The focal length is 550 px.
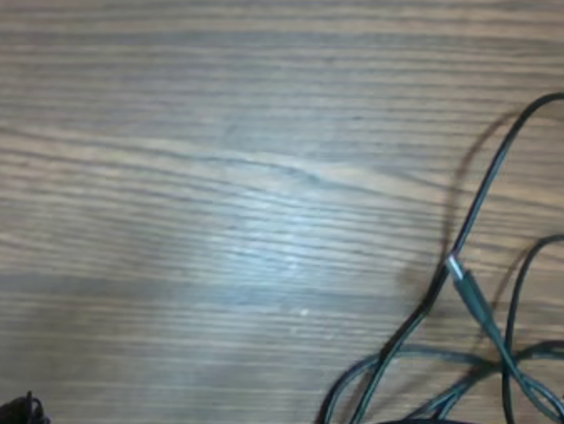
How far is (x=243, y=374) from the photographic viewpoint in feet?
0.931

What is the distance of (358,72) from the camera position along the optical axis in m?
0.316

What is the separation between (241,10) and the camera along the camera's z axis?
307 millimetres

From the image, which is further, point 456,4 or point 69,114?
point 456,4

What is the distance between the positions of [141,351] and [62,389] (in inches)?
1.59

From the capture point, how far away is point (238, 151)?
0.975 ft

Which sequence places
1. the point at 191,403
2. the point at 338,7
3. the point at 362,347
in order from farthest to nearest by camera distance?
1. the point at 338,7
2. the point at 362,347
3. the point at 191,403

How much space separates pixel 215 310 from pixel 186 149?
0.086 meters

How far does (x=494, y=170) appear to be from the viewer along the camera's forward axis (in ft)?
1.062

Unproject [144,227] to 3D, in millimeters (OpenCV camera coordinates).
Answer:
(-69, 8, 284)

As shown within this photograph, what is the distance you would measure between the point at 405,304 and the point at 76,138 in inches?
7.75

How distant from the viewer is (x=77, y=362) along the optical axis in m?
0.270

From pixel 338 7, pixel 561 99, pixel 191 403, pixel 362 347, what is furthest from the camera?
pixel 561 99

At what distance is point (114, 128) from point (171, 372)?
12.8 cm

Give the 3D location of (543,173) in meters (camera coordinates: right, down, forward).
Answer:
(0.165, -0.024, 0.333)

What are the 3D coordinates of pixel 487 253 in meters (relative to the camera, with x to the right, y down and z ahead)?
(0.124, 0.025, 0.319)

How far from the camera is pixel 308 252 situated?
0.298m

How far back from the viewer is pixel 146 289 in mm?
280

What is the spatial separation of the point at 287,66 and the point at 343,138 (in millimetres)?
51

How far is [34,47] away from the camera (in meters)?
0.284

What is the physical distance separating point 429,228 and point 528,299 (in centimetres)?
7.8

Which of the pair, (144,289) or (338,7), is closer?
(144,289)

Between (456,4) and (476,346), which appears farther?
(456,4)
